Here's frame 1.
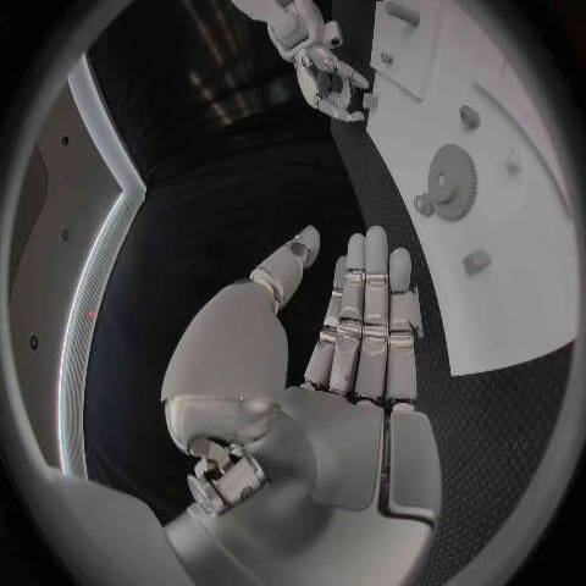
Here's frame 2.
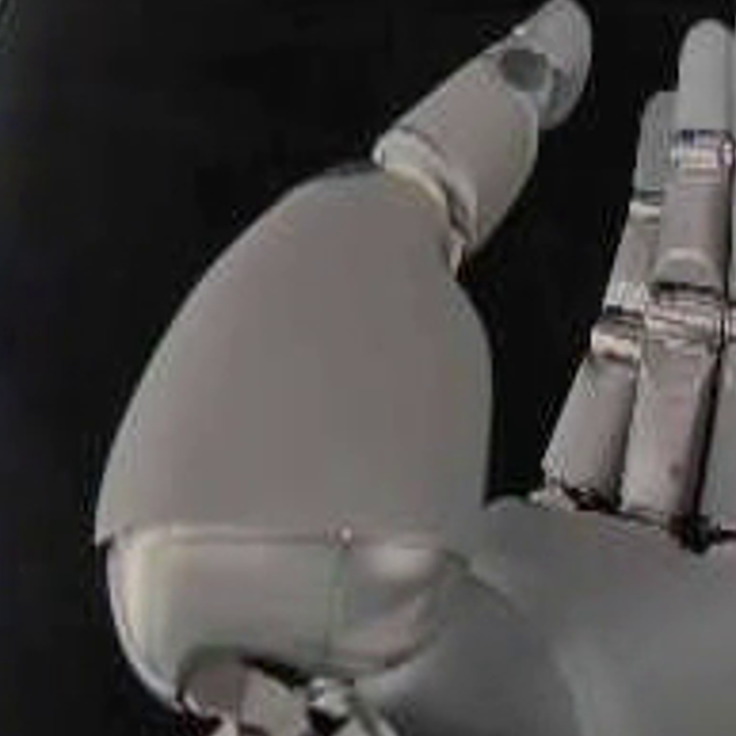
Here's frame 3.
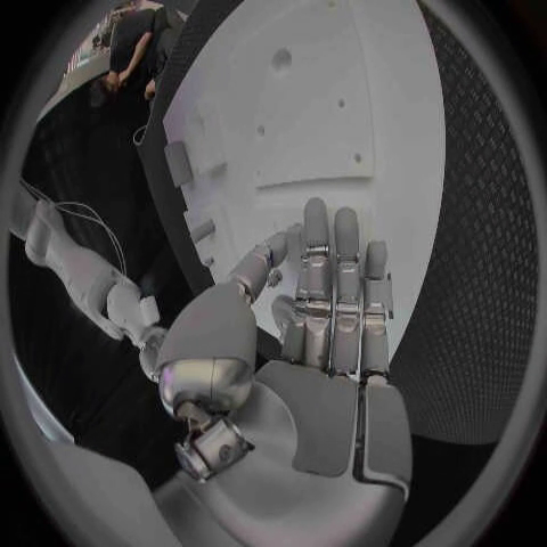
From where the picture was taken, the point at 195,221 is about 26 centimetres away.
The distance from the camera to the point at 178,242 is 46 centimetres.
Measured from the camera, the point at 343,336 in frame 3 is 8 centimetres away.
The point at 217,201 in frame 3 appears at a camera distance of 21 centimetres.
